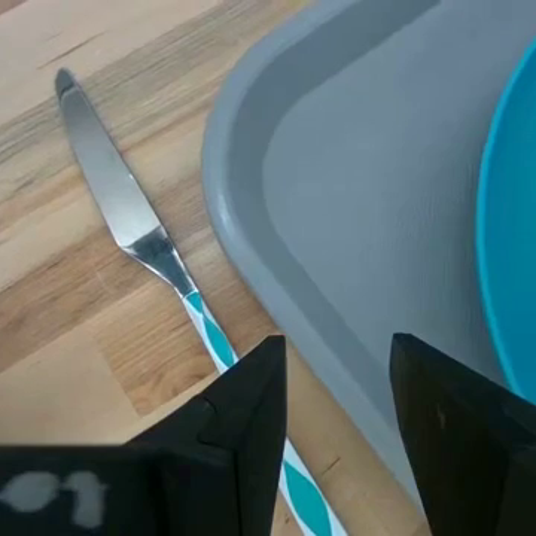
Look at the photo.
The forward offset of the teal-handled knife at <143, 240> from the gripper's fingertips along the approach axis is 8.9cm.
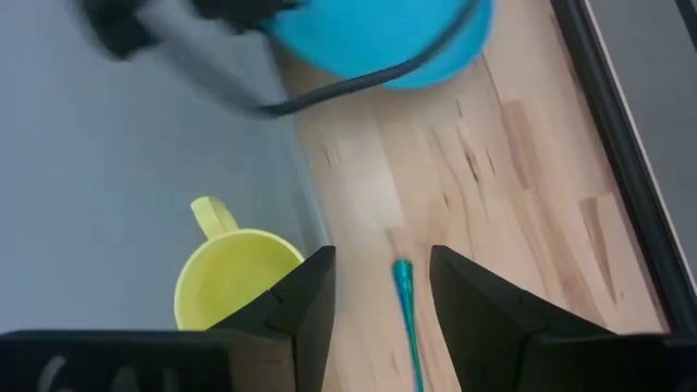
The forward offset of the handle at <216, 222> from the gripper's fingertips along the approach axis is 11.8cm.
